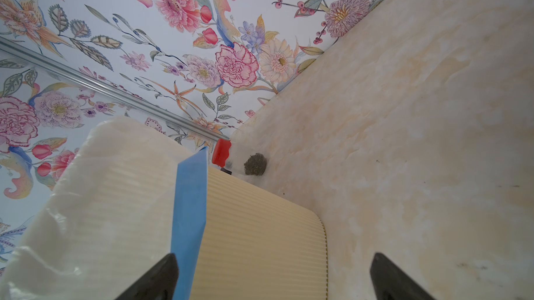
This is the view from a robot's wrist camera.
On the wrist cam picture, the cream ribbed bin at pixel (259, 290) is away from where the fingers aim, vertically, by 12.5 cm down.
From the fingertips, the distance to the lid comes to 42.2 cm.
The along-axis distance from the fingertips to the cream ribbed bin at pixel (259, 290) works out to 6.5 cm.
To bring the tool in line with the cream ribbed bin at pixel (259, 290), nudge it left.
